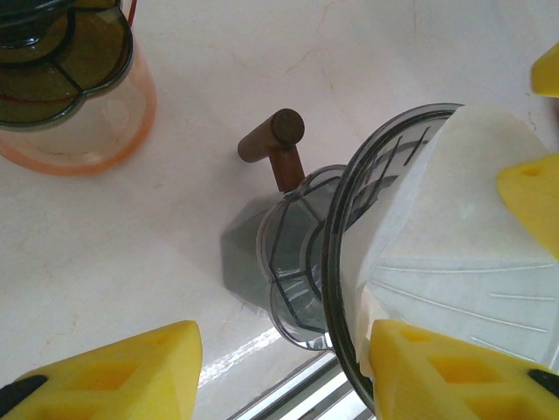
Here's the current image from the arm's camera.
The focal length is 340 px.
Input: How far does the surface at (112, 209) lie from the point of view of this shot?
1: 22.6 centimetres
2: 10.6 centimetres
Output: 1: 22.6 centimetres
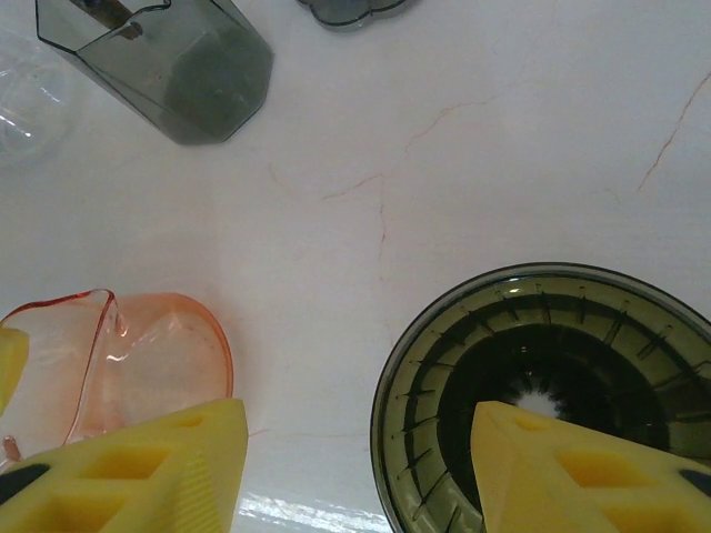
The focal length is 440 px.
Input: How far does the surface at (506, 68) lie from the point of view of this shot?
1: 23.2 centimetres
2: 14.7 centimetres
Output: 1: 23.2 centimetres
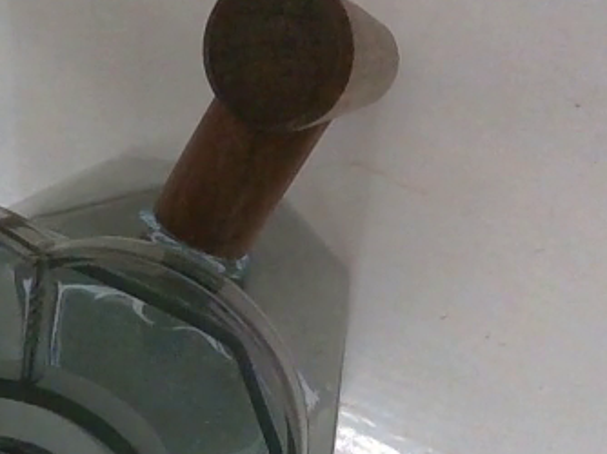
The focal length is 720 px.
Input: How far does the surface at (391, 24) lie from the point of view of this shot?
1: 17.7 centimetres
2: 68.7 centimetres
3: 43.7 centimetres
4: 27.9 centimetres
Output: 1: 17.7 centimetres
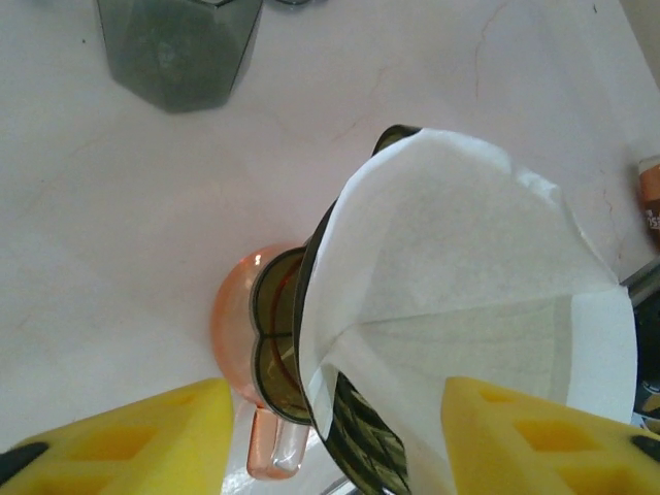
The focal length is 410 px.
Input: How far does the surface at (314, 302) lie from the point of view of this shot?
1: 17.8 centimetres
2: 9.6 centimetres
Output: 2: 9.6 centimetres
